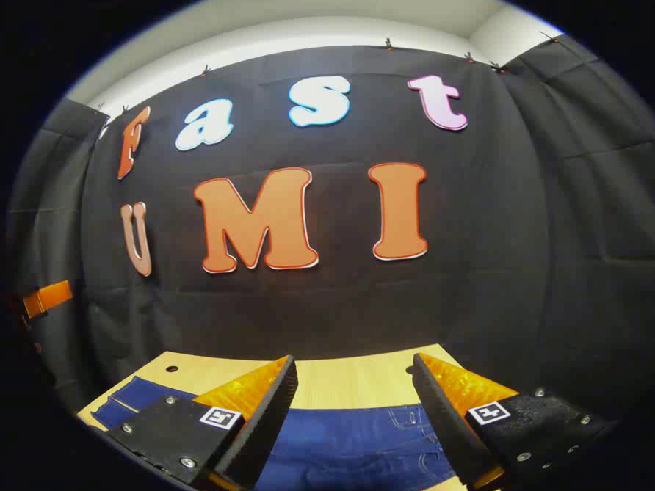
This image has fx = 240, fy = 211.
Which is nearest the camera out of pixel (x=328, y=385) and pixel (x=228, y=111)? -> pixel (x=328, y=385)
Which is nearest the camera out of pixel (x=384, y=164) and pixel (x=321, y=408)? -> pixel (x=321, y=408)
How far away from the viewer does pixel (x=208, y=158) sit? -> 681 mm
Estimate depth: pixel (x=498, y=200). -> 609 mm
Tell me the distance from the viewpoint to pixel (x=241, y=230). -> 643 mm
